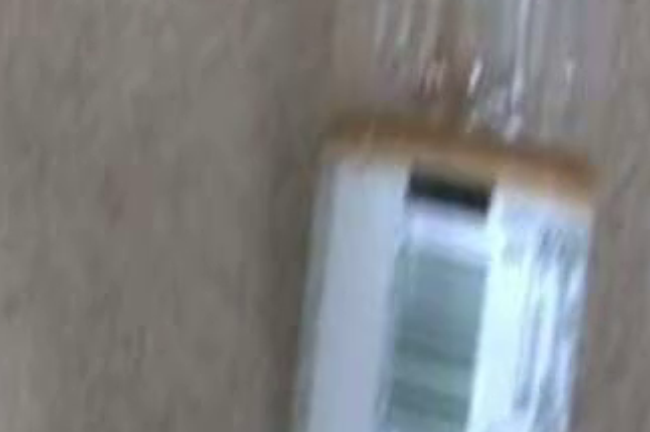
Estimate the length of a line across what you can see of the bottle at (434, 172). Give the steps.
Real span: about 4.7 cm
Opposite edges: (323, 161), (594, 190)
Span in pixels = sqrt((594 - 323)^2 + (190 - 161)^2) = 273 px
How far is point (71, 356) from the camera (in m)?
0.209
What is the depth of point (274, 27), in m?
0.206
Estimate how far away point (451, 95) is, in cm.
20.2
